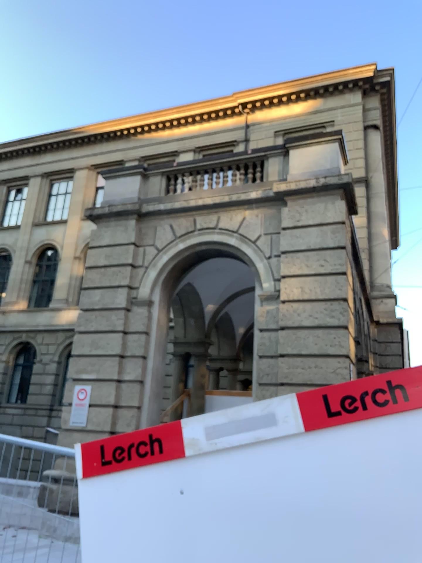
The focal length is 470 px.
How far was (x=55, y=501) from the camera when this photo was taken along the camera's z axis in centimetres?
241

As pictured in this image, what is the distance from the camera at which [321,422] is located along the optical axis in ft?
5.94

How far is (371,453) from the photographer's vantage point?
5.65 ft

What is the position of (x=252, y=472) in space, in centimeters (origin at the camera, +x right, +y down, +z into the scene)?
(17, 77, 185)

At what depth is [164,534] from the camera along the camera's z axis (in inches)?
74.0

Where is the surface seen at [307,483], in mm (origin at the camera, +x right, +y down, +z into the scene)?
(365, 778, 1767)

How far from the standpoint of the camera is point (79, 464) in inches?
81.5

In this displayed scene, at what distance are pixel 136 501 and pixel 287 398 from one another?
2.51ft

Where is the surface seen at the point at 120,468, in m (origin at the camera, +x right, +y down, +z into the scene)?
(-0.38, 0.82, 2.00)

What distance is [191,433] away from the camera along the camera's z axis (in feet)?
6.44

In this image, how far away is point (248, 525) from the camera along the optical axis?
1790 mm

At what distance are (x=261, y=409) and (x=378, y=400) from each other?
445 millimetres

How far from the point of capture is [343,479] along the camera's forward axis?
1729mm

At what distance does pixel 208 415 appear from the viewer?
1972mm
